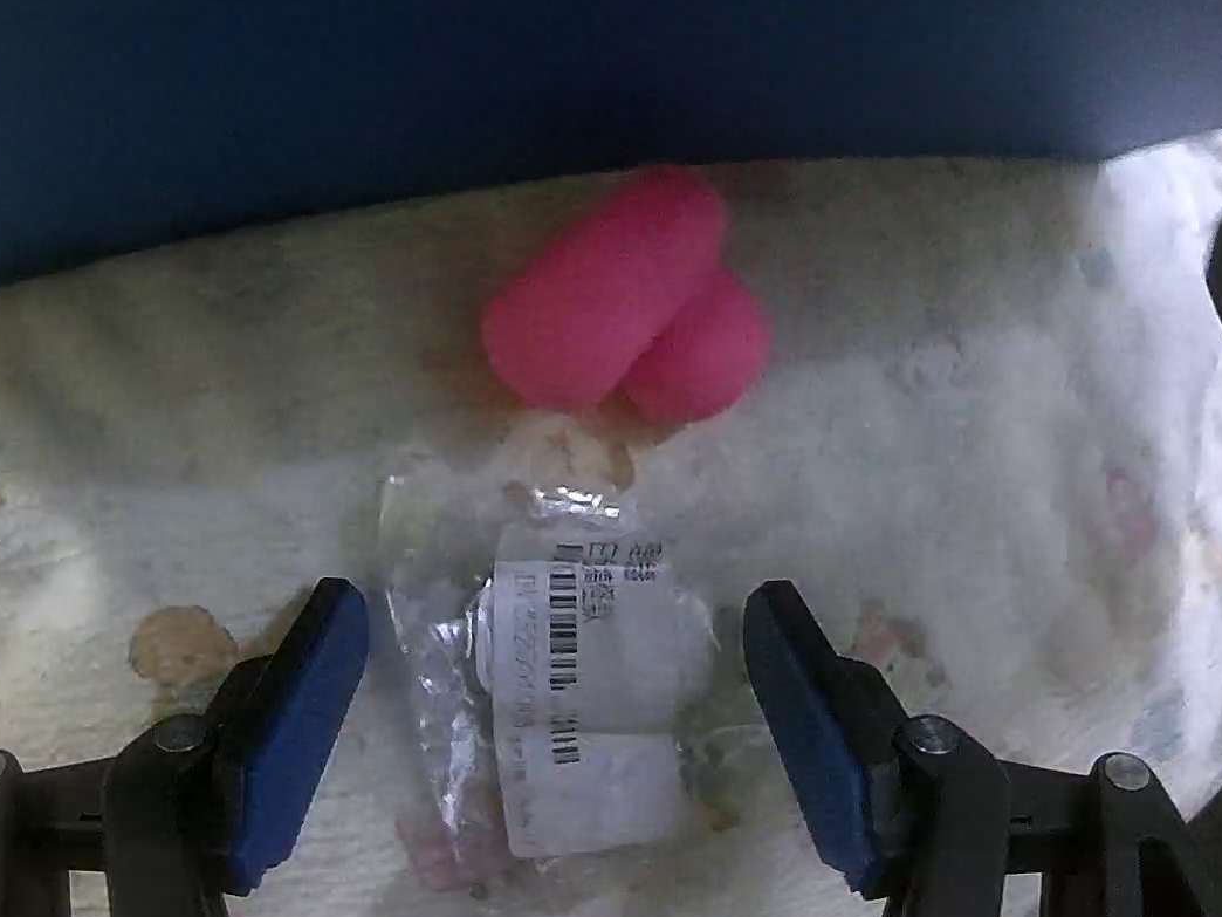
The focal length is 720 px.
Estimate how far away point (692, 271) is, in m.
0.110
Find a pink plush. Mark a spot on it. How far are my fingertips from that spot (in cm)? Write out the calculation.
Where the fingertips would meet: at (554, 588), depth ≈ 13.1 cm
Pink plush: at (709, 356), depth ≈ 11.6 cm
Forward = object depth − fingertip depth = 11.6 − 13.1 = -1.5 cm
Right of the fingertips ≈ 2.5 cm
Down from the fingertips ≈ -4.2 cm
Distance = √(forward² + right² + down²) = √((-1.5)² + 2.5² + (-4.2)²) = 5.1 cm
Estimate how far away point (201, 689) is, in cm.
10.6
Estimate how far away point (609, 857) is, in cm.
10.9
